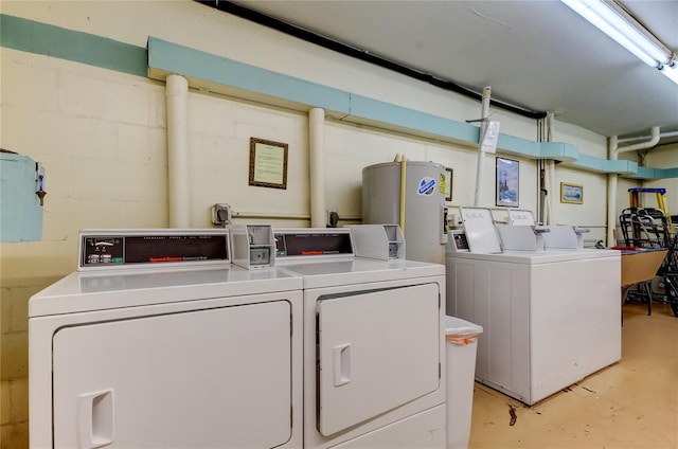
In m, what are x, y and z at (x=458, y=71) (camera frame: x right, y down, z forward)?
(1.09, -1.40, 2.87)

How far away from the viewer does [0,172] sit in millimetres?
922

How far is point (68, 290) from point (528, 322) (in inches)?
90.4

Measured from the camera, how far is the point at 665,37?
8.01 feet

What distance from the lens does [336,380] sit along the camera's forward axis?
117cm

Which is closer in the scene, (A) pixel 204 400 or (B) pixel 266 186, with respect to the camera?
(A) pixel 204 400

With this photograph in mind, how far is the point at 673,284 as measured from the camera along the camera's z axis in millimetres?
4266

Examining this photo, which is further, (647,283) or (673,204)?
(673,204)

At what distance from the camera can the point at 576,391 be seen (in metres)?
2.24

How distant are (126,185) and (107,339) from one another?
124cm

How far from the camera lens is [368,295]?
126 cm

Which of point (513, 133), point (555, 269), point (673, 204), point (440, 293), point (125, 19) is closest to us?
point (440, 293)

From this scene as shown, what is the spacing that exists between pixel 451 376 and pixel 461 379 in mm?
76

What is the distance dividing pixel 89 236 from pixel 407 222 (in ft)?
5.77

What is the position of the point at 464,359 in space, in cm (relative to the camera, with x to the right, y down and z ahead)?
(65, 70, 163)

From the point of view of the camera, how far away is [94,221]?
1.71m

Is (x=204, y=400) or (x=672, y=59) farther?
(x=672, y=59)

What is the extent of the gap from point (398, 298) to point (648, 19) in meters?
2.78

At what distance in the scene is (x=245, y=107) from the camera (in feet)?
7.07

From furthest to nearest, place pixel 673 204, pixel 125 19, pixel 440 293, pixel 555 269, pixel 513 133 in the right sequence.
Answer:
pixel 673 204
pixel 513 133
pixel 555 269
pixel 125 19
pixel 440 293

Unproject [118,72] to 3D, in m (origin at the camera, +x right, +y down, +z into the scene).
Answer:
(-1.25, -0.86, 1.78)

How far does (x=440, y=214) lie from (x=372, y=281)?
115cm

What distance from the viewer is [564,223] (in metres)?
4.31
